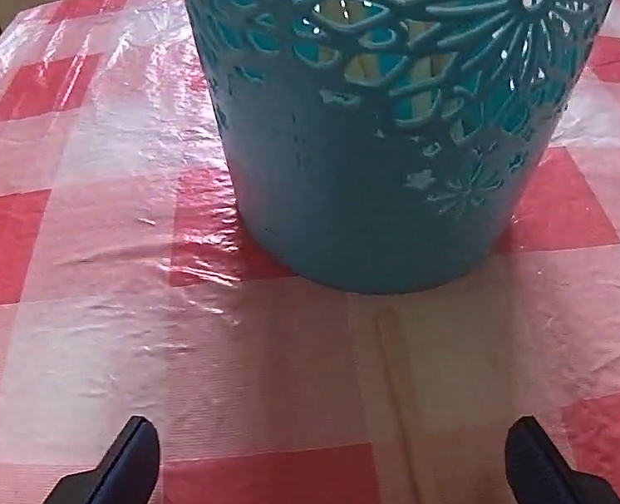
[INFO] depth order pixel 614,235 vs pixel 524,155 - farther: pixel 614,235
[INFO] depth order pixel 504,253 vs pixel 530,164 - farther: pixel 504,253
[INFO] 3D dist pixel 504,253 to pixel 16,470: 6.7 in
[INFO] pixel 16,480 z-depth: 4.6 in
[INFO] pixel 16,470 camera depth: 4.6 in
